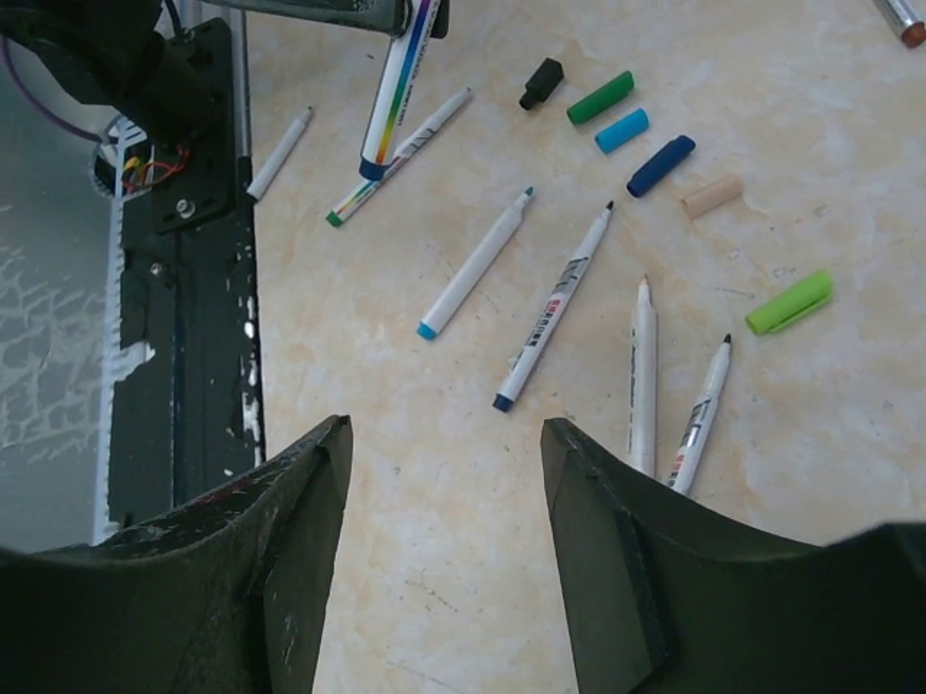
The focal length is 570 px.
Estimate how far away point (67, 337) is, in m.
0.430
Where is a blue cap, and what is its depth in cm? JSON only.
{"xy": [615, 136], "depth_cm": 33.1}
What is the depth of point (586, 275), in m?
0.320
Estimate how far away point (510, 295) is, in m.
0.331
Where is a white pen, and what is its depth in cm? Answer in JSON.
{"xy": [573, 273], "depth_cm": 31.4}
